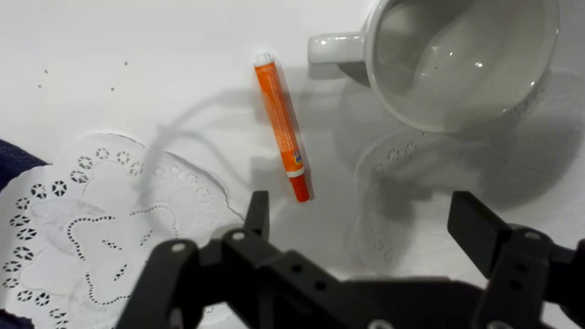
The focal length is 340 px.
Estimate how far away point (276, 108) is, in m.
0.272
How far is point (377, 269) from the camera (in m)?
0.355
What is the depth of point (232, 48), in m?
0.263
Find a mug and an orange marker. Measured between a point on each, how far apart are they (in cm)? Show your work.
Mug: at (457, 64), depth ~ 24.9 cm
Orange marker: at (281, 127), depth ~ 27.9 cm
Offset in the image plane ~ 13.9 cm
Depth offset = 27.9 - 24.9 = 3.0 cm
Straight-line distance = sqrt(offset in the image plane**2 + depth offset**2) = sqrt(13.9**2 + 3.0**2) = 14.2 cm
